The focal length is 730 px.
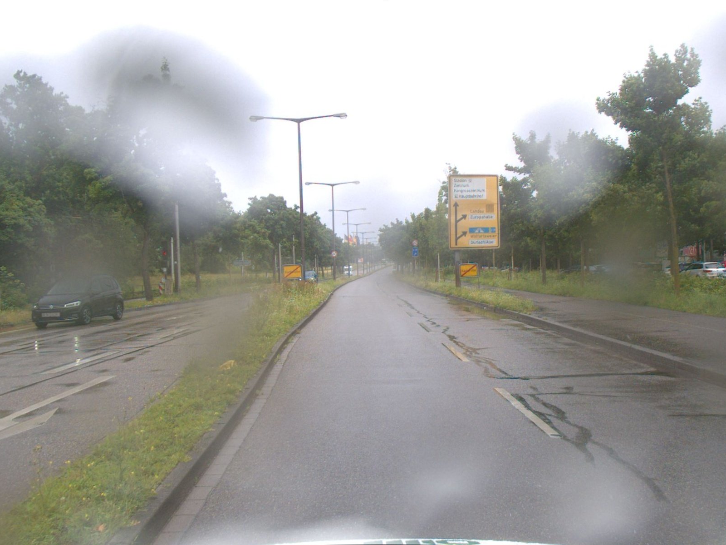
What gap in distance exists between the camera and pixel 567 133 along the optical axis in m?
35.6

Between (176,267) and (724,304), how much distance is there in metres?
38.6

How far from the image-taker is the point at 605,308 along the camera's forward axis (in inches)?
863

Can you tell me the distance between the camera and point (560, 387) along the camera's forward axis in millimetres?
9394

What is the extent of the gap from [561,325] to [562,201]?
640 inches

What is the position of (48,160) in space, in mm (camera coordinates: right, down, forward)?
(-27979, -9533, 65906)

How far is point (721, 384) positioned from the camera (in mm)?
9460

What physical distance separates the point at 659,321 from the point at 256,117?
101 ft

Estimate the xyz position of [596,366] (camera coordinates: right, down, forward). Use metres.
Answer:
(3.60, 1.38, 11.20)

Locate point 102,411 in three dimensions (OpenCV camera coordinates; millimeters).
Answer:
(-2881, 1459, 8191)

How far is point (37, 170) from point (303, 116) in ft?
114

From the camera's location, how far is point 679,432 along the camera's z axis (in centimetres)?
678

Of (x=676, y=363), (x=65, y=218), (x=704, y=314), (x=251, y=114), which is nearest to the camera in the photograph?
(x=676, y=363)

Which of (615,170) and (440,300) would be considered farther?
(440,300)

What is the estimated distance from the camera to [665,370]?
10.7 meters

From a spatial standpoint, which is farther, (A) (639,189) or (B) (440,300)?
(B) (440,300)

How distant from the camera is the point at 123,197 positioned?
135 ft

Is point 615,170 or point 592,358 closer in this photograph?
point 592,358

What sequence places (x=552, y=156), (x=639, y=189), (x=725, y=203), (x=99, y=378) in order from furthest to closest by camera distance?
(x=552, y=156), (x=725, y=203), (x=639, y=189), (x=99, y=378)

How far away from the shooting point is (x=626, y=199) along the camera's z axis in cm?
2385

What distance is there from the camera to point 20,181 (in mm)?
64559

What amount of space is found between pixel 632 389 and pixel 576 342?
565 cm

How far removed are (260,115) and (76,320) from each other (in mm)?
20297
